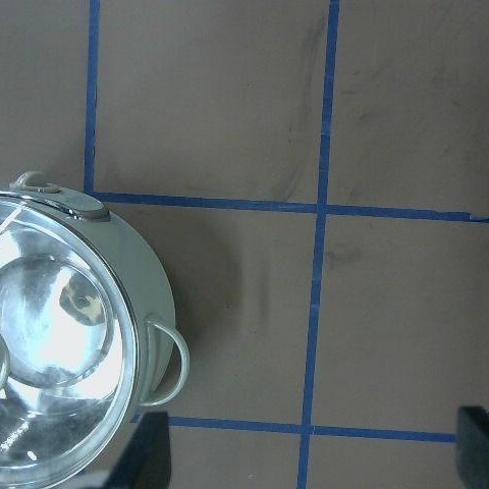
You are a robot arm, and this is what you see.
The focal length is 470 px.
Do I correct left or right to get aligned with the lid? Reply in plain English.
Relative to the gripper, the lid is on the left.
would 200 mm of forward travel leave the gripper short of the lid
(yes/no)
yes
